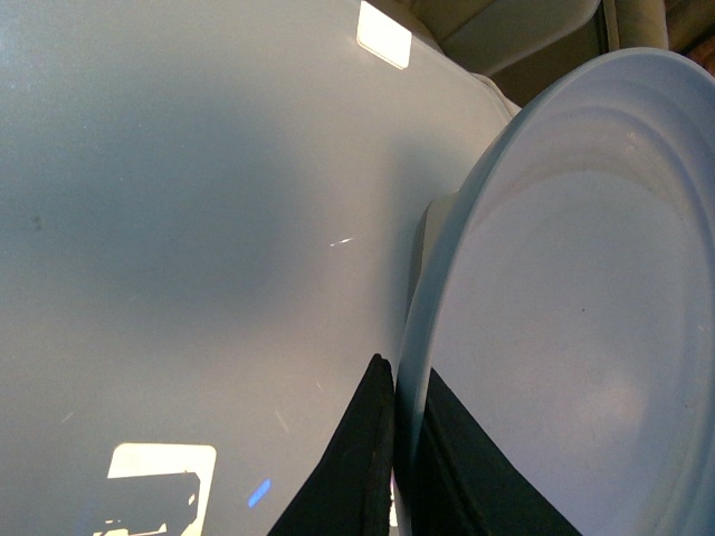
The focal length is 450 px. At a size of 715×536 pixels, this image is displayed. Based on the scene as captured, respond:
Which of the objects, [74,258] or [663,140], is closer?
[663,140]

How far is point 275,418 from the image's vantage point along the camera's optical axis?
0.38 meters

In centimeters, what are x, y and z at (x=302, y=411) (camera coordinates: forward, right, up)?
(39.9, -4.9, -12.3)

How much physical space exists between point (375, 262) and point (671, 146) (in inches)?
13.06

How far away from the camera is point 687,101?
5.64 inches

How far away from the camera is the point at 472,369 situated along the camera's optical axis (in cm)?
12.2

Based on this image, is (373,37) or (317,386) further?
(373,37)

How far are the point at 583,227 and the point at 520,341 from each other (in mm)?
47

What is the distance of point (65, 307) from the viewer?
1.005 ft

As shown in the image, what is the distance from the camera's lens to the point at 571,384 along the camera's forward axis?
144mm

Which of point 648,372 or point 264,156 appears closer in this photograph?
point 648,372

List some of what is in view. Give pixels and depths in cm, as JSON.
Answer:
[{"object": "plate", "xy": [581, 336], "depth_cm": 14.7}]

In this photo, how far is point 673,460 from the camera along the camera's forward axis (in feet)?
0.59

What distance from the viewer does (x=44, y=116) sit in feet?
1.04

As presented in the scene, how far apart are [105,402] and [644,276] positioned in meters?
0.33

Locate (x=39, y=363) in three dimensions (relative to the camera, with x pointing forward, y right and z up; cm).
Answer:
(29.4, -21.1, -5.9)

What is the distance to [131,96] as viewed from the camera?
0.36 metres

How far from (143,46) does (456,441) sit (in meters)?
0.41
